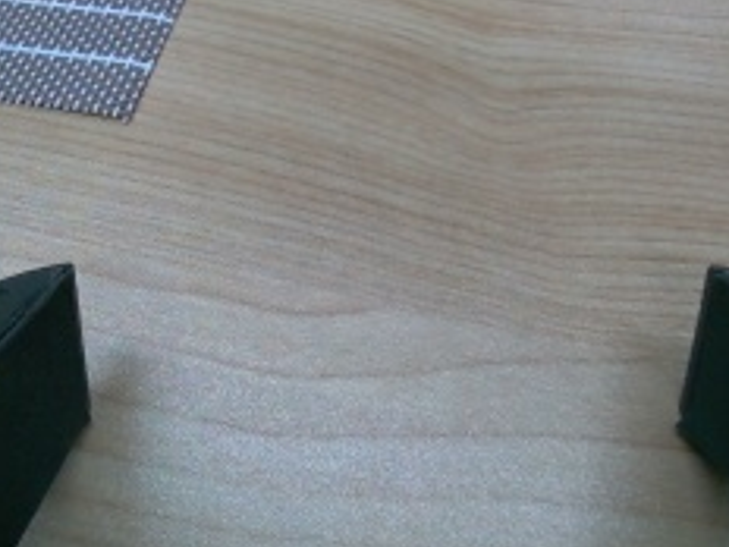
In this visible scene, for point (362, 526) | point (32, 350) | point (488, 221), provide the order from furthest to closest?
1. point (488, 221)
2. point (362, 526)
3. point (32, 350)

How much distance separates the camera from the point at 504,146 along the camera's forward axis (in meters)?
0.12

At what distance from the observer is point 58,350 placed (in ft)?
0.26

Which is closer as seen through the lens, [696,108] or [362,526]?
[362,526]

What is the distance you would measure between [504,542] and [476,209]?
5.2 cm

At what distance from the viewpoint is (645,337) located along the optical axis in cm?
10.9

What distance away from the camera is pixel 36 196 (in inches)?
4.49

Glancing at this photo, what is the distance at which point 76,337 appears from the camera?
0.08 meters

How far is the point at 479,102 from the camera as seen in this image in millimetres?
127

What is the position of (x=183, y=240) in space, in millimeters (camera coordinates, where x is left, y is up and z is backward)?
(30, 6, -112)

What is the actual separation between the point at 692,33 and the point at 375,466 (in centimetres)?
10.5

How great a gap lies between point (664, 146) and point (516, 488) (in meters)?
0.07

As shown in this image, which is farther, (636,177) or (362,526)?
(636,177)

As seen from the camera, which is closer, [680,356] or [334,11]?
[680,356]

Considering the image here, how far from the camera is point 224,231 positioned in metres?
0.11

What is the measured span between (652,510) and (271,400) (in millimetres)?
56

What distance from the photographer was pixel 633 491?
3.91 inches

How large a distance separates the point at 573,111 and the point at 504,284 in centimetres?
3.9

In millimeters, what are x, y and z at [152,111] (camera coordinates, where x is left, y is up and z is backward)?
(39, 30, -123)

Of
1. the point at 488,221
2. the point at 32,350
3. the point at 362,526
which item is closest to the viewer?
the point at 32,350

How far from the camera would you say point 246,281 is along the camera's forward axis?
110mm

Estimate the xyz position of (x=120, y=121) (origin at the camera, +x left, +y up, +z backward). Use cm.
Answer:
(4.5, 2.8, -12.1)
